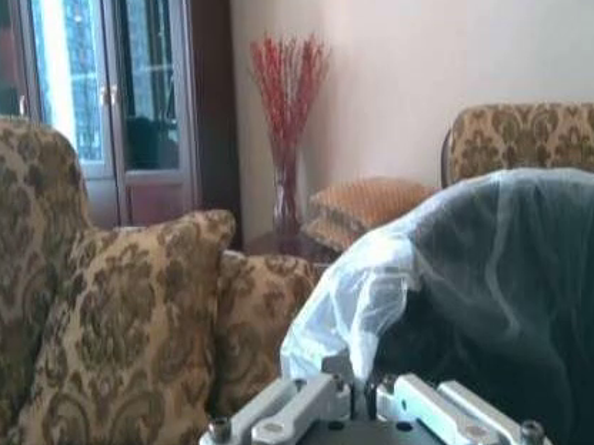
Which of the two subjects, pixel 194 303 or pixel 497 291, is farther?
pixel 194 303

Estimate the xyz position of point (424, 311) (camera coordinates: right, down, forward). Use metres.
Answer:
(0.062, 0.032, 0.222)

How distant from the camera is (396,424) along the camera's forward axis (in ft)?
0.48

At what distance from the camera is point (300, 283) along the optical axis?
106.3 centimetres

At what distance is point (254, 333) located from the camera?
1021 mm

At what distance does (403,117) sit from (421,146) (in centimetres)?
14.3

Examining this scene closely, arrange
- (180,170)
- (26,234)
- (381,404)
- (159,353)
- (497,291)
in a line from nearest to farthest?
(381,404) → (497,291) → (159,353) → (26,234) → (180,170)

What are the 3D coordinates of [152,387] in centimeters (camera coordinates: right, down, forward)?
(-28.2, 24.2, 94.3)

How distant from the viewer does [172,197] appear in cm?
233.7

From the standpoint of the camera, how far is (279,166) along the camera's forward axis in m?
2.33

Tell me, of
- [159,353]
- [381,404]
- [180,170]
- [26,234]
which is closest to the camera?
[381,404]

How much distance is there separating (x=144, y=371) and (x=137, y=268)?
0.17 m

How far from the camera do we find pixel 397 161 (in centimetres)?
232.3

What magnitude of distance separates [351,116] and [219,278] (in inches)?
58.87

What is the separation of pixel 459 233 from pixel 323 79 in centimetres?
226.3

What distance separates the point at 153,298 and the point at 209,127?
56.76 inches

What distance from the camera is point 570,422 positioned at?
0.24 meters

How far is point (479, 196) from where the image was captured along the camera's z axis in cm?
23.9

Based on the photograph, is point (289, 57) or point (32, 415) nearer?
point (32, 415)

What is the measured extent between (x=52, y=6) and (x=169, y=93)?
77.0 centimetres

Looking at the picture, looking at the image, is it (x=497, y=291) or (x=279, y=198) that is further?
(x=279, y=198)

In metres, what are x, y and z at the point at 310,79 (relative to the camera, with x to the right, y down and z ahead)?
(0.074, -0.552, 2.365)

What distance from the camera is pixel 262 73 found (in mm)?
2284
